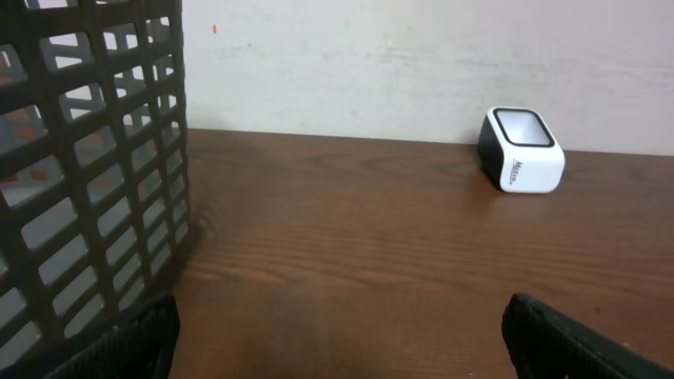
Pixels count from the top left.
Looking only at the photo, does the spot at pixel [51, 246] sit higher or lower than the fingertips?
higher

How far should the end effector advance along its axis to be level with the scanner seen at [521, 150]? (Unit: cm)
approx. 36.1 cm

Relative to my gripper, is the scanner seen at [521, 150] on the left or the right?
right

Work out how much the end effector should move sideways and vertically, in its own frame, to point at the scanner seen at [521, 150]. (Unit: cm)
24.3 cm to the right; 7.9 cm down

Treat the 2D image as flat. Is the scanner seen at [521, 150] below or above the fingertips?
above

